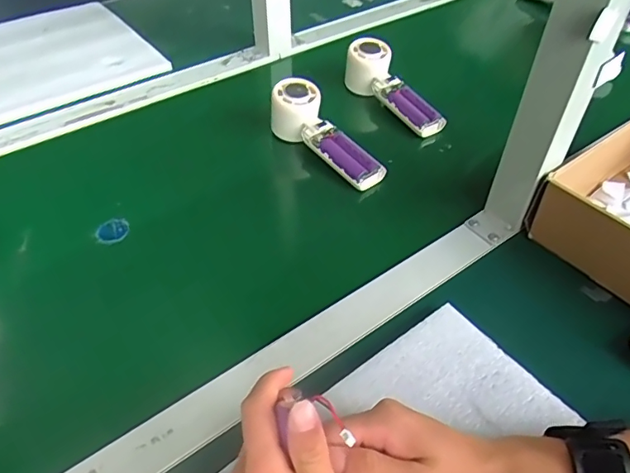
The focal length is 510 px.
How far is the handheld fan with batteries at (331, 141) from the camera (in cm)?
58.2
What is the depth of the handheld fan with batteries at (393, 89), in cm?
66.2
